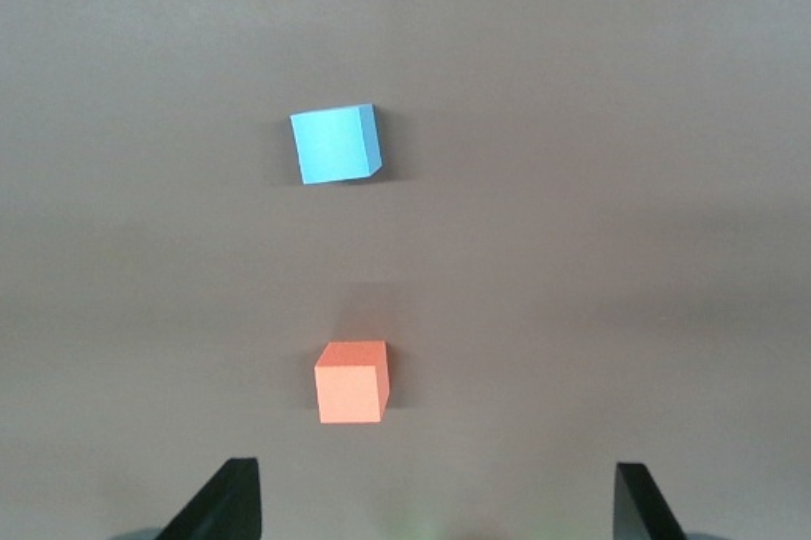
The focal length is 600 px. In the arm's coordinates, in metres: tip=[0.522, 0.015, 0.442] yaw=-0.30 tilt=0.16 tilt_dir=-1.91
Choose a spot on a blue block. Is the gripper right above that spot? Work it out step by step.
Blue block: pixel (335, 137)
Where the gripper would land: (470, 192)
Gap right in the picture ≈ -0.114 m
Gap up in the picture ≈ 0.060 m
Picture right, in the arm's axes = (cos(yaw), sin(yaw)) = (cos(-0.30), sin(-0.30)) = (0.955, -0.296)
Picture up, in the arm's axes = (-sin(yaw), cos(yaw)) = (0.296, 0.955)
Move = gap right × picture right + gap up × picture up = -0.114 × (0.955, -0.296) + 0.060 × (0.296, 0.955) = (-0.091, 0.091) m
New position = tip + move = (0.522, 0.015) + (-0.091, 0.091) = (0.431, 0.106) m
Distance to move = √((-0.091)² + 0.091²) = 0.129 m
Lined up (within 0.02 m)? 0.129 ≥ 0.02, so no
